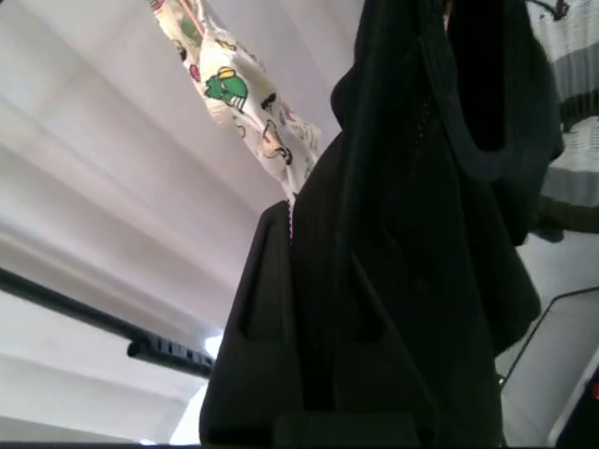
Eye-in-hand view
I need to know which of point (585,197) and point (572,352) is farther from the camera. point (585,197)
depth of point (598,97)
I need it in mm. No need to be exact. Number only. 1077
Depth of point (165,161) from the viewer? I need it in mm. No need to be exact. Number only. 967
